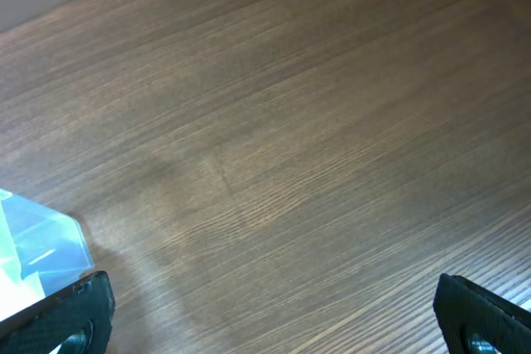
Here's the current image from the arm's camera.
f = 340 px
Query: How far must you still advance to be level with the container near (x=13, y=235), in millimetres?
Result: 142 millimetres
